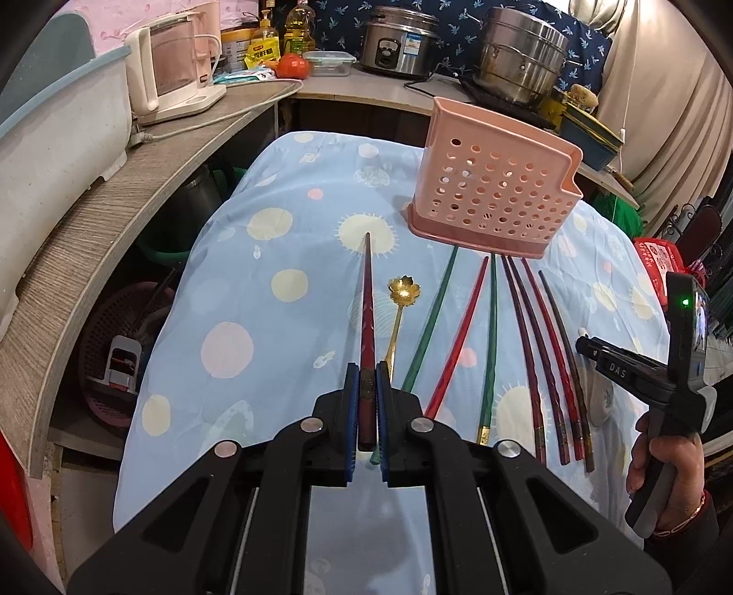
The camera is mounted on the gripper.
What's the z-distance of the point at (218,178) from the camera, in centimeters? About 54.2 cm.
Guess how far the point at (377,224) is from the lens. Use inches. About 12.2 in.
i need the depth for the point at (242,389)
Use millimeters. About 189 mm.
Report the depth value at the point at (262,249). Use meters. About 0.268 m.
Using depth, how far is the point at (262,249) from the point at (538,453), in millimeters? About 321 mm.
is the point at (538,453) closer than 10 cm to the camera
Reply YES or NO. NO.
